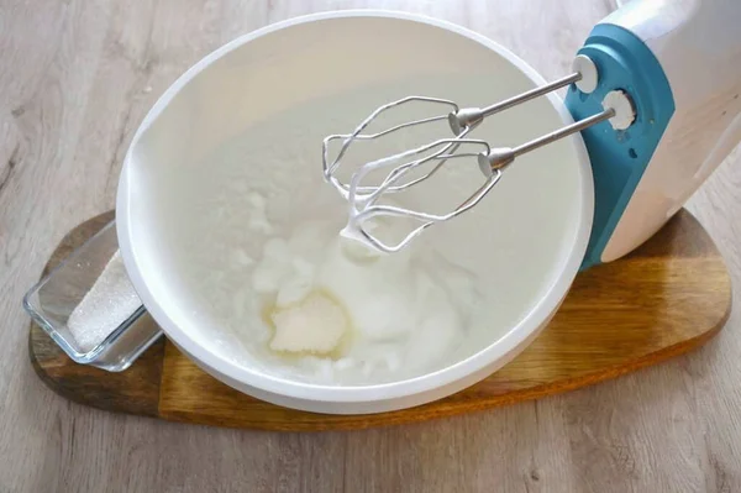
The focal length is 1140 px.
The 3D distance between the wooden cutting board at (558,360) and the beater shaft at (535,143) comes to 13.6 centimetres.
Along the camera's viewing axis, the beater shaft at (535,143) is 57.0 centimetres out.
The glass dish at (71,295) lies at roughly 66.5 centimetres from the camera.
